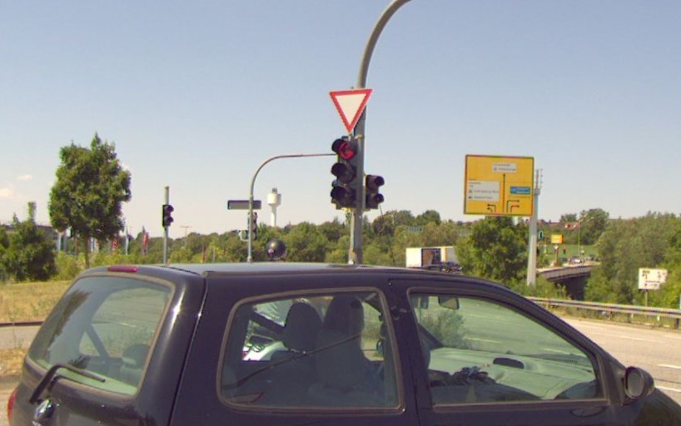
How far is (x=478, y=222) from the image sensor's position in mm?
62404

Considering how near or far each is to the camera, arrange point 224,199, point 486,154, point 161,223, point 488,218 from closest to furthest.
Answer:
point 161,223, point 224,199, point 486,154, point 488,218

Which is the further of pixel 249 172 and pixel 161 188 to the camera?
pixel 249 172

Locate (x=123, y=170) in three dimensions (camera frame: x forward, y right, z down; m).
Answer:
(45.17, -12.11, -2.26)

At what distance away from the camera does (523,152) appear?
166 feet

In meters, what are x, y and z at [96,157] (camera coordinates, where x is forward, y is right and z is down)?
(45.01, -13.54, -2.91)

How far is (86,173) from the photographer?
44.2 m

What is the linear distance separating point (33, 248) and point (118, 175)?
10750mm

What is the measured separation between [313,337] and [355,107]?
36.9 feet

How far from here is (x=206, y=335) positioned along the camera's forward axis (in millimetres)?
2647

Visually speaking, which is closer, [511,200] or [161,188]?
[161,188]

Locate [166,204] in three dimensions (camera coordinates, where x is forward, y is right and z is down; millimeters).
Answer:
(22116, -4736, -208)

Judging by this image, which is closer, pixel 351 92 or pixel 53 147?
pixel 351 92

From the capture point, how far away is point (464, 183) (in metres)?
50.2

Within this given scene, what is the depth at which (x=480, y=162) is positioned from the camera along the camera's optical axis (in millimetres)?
50326

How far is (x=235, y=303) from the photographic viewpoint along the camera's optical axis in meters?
2.74

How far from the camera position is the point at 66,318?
3.11 meters

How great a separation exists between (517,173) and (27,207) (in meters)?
31.0

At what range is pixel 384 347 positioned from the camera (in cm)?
310

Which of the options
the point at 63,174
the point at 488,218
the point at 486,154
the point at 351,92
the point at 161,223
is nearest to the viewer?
the point at 351,92

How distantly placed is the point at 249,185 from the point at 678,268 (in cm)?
3592

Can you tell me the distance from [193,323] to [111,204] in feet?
142

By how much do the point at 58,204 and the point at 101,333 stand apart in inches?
1702
